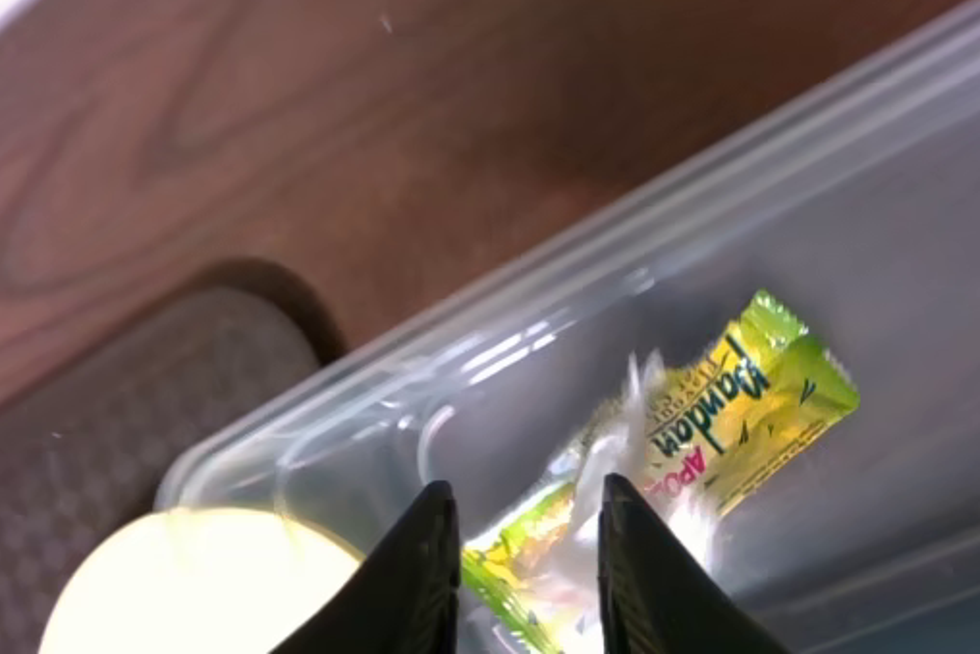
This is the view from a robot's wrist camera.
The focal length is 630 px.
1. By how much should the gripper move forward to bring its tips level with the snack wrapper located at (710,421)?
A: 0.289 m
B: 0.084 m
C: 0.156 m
B: 0.084 m
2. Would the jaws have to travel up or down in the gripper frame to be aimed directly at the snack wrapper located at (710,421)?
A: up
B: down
B: down
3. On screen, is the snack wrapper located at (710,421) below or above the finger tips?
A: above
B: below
A: above
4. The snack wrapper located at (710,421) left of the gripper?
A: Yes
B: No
B: No
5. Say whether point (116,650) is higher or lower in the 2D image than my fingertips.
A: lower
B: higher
A: lower
